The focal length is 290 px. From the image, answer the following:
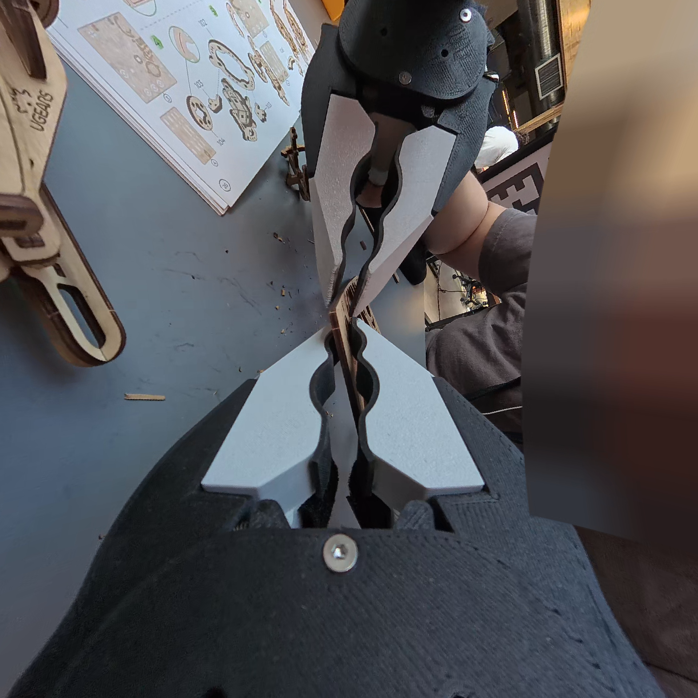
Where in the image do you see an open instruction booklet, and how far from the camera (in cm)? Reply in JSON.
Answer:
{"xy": [189, 94], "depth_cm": 15.0}

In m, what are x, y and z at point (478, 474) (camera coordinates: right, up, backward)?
(0.029, -0.029, -0.066)

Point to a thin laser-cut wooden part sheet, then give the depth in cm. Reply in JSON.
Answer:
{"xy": [347, 362], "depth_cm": 11.9}

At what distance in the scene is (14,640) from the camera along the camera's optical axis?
0.233ft

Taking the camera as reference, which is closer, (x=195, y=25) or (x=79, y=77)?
(x=79, y=77)

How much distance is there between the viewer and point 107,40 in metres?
0.123

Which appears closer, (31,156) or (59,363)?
(31,156)

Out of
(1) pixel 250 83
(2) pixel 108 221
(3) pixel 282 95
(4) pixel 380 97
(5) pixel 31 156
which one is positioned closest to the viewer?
(5) pixel 31 156

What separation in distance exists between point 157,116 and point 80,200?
63 millimetres

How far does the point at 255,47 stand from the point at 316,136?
0.128 meters

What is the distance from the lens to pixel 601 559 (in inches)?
10.06

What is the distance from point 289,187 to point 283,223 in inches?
1.50

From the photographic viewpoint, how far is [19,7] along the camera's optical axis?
0.065 meters

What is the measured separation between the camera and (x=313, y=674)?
3.8 centimetres

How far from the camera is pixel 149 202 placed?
0.126 m

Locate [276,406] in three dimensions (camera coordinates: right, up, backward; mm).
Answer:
(-21, -17, -85)

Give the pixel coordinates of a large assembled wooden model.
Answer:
[37,189]

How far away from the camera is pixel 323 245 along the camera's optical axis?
0.480 ft

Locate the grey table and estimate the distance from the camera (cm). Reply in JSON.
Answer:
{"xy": [170, 283], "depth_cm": 12.4}

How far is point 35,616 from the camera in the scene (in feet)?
0.244

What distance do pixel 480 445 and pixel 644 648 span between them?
309 mm
